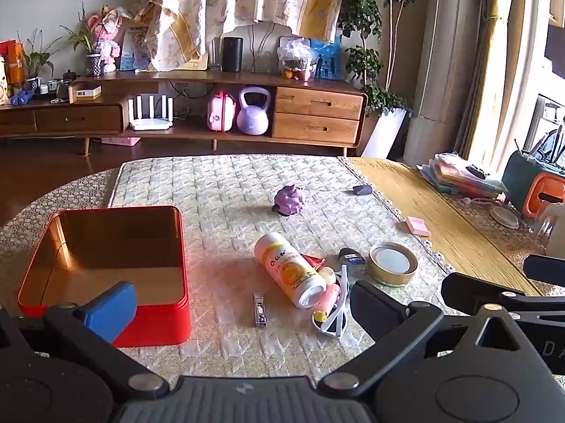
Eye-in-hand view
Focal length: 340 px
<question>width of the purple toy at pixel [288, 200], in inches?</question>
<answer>1.9 inches</answer>
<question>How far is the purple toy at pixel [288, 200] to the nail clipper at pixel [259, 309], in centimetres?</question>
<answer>21.3 centimetres</answer>
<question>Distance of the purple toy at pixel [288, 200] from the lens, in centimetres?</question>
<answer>53.9 centimetres</answer>
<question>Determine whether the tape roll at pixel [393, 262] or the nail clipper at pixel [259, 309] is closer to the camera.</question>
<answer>The nail clipper</answer>
